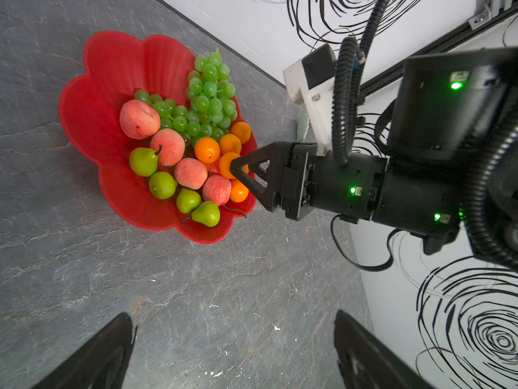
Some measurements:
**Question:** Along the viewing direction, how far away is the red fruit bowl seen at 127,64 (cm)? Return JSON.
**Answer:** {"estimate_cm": 25}

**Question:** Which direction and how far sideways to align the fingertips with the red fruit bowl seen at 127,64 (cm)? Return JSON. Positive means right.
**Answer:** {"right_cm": -12}

